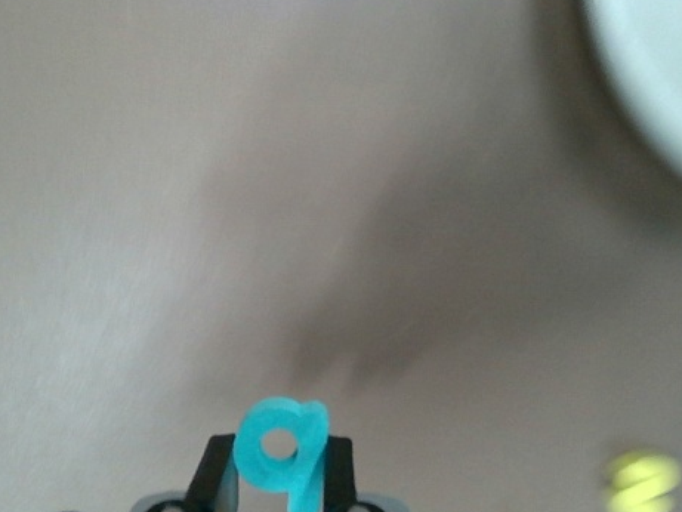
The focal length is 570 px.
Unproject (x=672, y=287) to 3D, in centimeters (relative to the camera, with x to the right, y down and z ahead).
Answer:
(13.0, 1.3, 22.7)

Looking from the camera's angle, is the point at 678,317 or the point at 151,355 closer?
the point at 151,355

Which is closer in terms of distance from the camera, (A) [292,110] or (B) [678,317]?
(A) [292,110]

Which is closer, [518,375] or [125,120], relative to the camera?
[125,120]

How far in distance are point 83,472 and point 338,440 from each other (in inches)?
4.53

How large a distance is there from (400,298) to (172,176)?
95 millimetres

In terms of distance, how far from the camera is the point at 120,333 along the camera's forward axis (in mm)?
206

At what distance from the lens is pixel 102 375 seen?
0.206 metres

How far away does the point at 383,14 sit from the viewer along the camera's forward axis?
0.207 m

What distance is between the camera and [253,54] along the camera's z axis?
0.204 metres

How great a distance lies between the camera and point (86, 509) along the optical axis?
0.210m

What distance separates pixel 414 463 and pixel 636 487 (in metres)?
0.088

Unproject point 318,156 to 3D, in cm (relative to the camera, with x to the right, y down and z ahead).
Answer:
(-0.8, -3.6, 20.9)

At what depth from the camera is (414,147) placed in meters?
0.212

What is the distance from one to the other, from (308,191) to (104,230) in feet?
0.246

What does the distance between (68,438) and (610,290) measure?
21.3 cm

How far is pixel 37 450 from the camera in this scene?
20.6 cm

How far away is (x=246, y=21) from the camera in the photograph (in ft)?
0.664

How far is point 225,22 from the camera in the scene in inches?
7.94

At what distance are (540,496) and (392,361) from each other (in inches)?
3.26

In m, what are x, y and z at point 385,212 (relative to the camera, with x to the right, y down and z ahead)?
(0.016, -0.016, 0.213)
